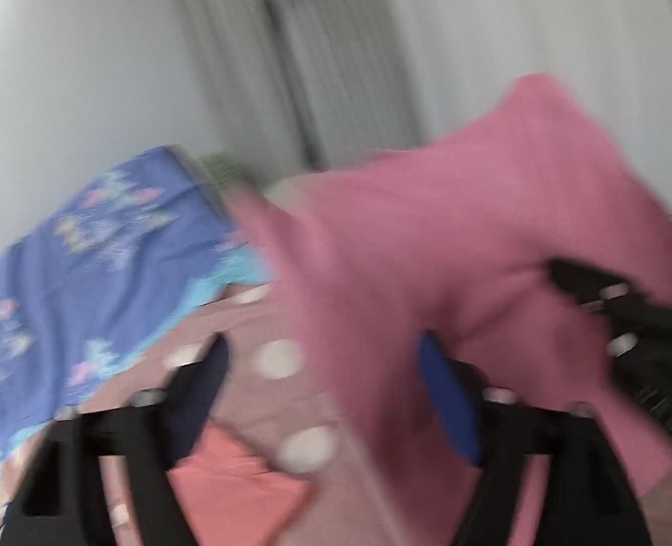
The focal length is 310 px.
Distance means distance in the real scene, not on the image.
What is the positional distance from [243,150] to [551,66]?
1091mm

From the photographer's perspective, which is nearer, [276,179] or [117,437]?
[117,437]

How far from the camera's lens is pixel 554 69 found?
1.290ft

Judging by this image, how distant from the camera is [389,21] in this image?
537 mm

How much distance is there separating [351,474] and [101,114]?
131.7 cm

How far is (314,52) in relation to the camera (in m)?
0.666

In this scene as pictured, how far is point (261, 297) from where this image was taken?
1.799ft

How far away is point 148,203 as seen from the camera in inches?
31.39

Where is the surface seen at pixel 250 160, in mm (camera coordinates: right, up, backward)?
(-339, 444, -1140)

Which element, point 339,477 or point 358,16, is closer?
point 339,477

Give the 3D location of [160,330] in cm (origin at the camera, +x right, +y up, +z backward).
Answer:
(-45.0, -15.4, -69.8)

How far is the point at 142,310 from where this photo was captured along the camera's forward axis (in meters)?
0.712

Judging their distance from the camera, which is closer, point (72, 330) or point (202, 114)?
point (72, 330)

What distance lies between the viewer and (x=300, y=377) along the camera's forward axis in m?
0.417

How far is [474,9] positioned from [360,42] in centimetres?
28.0

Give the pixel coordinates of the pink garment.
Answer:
(456,250)

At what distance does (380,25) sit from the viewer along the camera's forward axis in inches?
21.19

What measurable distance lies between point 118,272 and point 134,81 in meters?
0.798

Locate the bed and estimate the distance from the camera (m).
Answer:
(280,431), 0.337 m
